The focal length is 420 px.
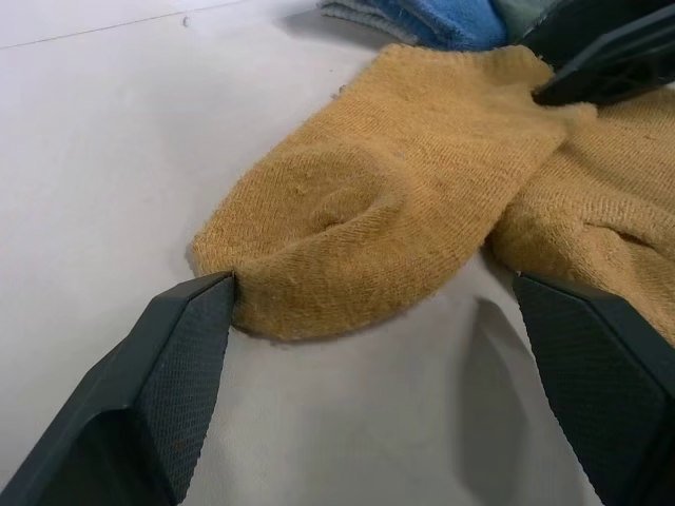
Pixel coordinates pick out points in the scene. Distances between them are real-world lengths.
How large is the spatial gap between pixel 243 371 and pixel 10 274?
7.4 centimetres

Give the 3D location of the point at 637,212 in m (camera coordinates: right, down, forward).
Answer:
(0.085, -0.012, 0.116)

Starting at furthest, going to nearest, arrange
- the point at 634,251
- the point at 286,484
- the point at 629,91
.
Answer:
the point at 629,91
the point at 634,251
the point at 286,484

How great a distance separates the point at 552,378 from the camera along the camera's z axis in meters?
0.082

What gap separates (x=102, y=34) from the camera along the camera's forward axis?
0.221 meters

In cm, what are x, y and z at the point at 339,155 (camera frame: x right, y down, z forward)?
(0.0, -2.9, 12.0)

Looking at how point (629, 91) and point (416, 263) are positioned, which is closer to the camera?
point (416, 263)

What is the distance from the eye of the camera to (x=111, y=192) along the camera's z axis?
0.136m

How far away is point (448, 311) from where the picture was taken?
0.108m

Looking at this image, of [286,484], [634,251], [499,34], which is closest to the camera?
[286,484]

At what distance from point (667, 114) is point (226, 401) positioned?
0.181 metres

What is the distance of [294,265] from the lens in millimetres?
95

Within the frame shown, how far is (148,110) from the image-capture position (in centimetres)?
17.0

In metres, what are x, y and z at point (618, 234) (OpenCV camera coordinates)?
(0.079, -0.006, 0.115)

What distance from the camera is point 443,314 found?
107 millimetres

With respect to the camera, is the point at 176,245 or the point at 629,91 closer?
the point at 176,245

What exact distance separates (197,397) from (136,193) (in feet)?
0.285

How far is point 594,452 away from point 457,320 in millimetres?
42

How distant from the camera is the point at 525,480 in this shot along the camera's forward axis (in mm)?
85

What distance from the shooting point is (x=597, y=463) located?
69 millimetres

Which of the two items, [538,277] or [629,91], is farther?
[629,91]

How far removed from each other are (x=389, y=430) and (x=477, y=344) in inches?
1.26
